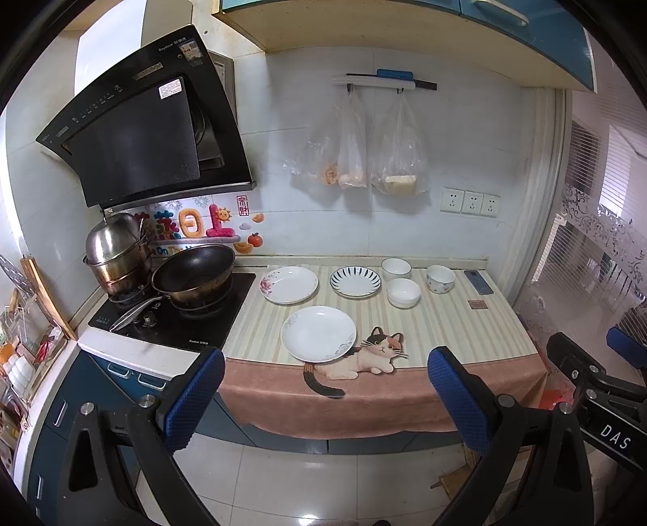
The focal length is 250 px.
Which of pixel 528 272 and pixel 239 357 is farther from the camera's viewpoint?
pixel 528 272

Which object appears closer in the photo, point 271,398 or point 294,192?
point 271,398

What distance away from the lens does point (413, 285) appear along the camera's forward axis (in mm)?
792

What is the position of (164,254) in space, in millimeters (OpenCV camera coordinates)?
(-767, -92, 1012)

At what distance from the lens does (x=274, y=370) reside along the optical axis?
23.15 inches

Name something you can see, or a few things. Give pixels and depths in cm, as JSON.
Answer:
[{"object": "black hob", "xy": [192, 323], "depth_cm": 71.5}, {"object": "steel pot", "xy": [115, 259], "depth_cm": 65.8}, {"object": "dark wok", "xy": [194, 275], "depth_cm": 80.8}, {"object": "phone", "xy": [478, 282], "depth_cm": 85.8}, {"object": "counter", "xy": [445, 324], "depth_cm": 69.7}, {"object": "plain white plate", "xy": [318, 333], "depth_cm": 69.8}]

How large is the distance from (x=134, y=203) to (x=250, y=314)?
2.255ft

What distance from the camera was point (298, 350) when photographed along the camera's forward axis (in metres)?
0.646

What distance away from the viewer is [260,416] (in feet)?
1.913

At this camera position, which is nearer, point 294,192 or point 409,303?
point 409,303

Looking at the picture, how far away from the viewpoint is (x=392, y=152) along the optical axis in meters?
0.665

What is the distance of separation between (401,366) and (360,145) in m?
0.629

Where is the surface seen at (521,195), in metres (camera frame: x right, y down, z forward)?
(0.765, -0.303, 0.693)

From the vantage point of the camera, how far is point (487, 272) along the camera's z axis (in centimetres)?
91.5

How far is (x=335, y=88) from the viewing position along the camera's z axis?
610 mm

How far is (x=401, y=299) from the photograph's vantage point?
2.435 ft

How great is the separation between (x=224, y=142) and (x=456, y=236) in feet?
2.938

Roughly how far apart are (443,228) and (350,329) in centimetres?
54.0
